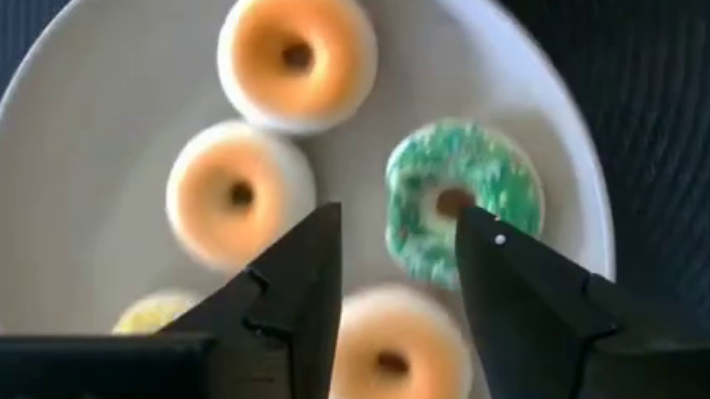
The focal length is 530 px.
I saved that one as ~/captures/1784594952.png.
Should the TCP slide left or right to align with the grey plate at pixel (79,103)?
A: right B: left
B
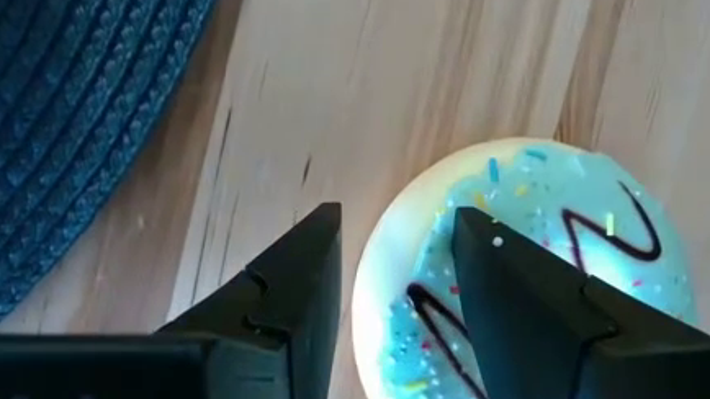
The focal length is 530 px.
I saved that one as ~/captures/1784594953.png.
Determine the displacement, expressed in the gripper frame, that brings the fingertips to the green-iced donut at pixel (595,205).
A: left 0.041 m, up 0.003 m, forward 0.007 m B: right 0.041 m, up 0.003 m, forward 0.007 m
B
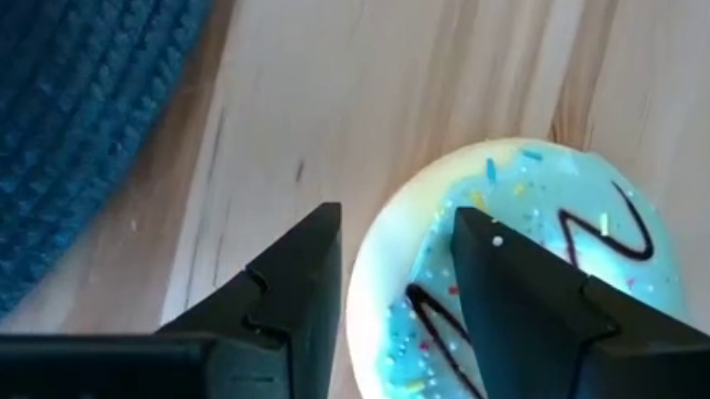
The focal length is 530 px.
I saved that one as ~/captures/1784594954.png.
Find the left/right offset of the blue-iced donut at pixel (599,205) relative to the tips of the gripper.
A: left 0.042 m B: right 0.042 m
B
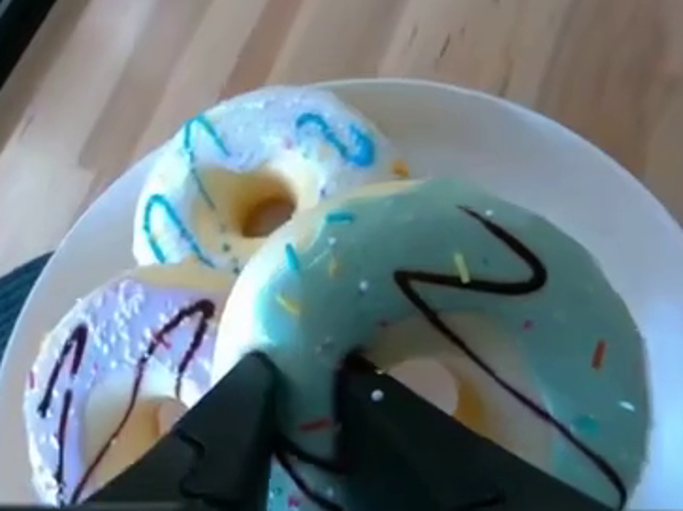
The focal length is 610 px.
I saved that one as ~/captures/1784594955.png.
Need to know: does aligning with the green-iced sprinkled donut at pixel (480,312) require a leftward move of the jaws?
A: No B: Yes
A
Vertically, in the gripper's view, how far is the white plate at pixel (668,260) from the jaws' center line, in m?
Up 0.012 m.
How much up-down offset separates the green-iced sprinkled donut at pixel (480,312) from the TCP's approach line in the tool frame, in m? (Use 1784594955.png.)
Up 0.016 m.
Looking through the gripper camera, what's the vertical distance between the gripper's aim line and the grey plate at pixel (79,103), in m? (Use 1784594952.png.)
Up 0.006 m.
